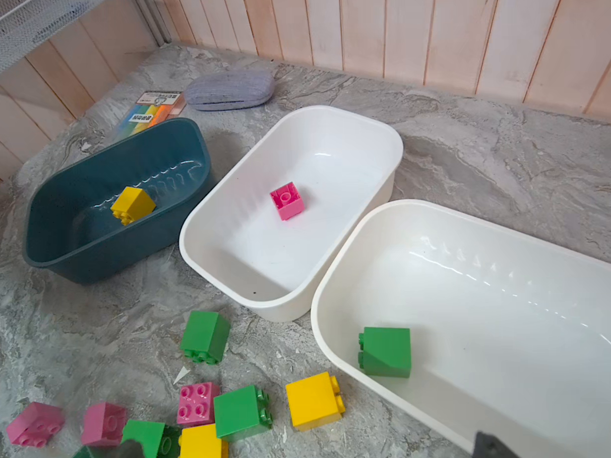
To push the green brick at [209, 327] toward the yellow lego at [314, 400], which side of the green brick at [209, 327] does my hand go on, right or left, from the camera's view? Answer: Left.
Which way would you flick the yellow lego at [314, 400], left or right from the camera's view, to shrink its gap to the green brick at [209, 327]? Answer: Left.
Compared with the yellow lego at [314, 400], does the green brick at [209, 327] have more room between it and the photo's top edge? Answer: No.
If you swept your eyes down from the top edge of the picture, which of the green lego at [242, 416] or the green brick at [209, 327] would you come to first? Answer: The green brick.
